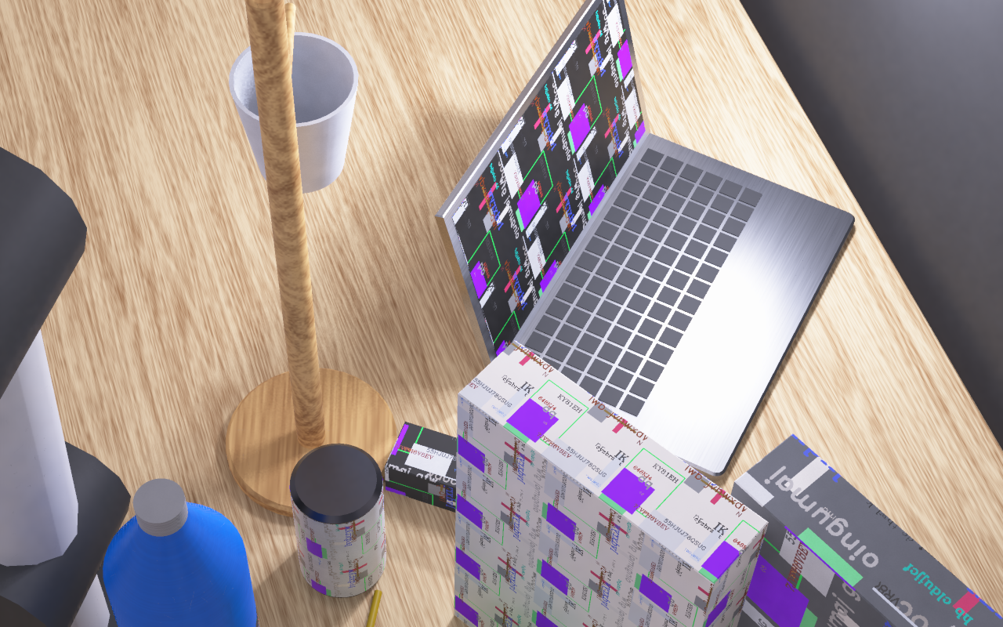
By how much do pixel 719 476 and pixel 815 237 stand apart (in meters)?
0.259

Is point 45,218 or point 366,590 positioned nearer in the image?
point 45,218

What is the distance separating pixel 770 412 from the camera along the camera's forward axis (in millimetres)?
1469

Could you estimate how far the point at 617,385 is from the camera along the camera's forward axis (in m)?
1.465

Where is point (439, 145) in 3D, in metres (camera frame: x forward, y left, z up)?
(1.626, 0.056, 0.152)

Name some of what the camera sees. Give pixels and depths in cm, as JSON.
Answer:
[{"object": "can", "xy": [339, 520], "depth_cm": 126.4}]

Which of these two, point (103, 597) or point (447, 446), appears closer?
point (103, 597)

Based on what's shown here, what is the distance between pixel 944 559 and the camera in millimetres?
1395

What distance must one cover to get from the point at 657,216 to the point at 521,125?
0.210 meters

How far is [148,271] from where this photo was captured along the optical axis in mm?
1534

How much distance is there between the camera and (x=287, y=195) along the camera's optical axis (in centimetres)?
116.7

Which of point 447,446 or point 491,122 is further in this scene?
point 491,122

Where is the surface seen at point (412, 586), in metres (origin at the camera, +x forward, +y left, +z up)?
(1.368, 0.067, -0.207)

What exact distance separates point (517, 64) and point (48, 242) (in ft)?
2.634

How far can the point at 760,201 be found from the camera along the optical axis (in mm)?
1583

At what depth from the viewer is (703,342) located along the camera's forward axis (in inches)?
58.80

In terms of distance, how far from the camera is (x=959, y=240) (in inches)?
58.74

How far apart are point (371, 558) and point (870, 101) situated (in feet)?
2.016
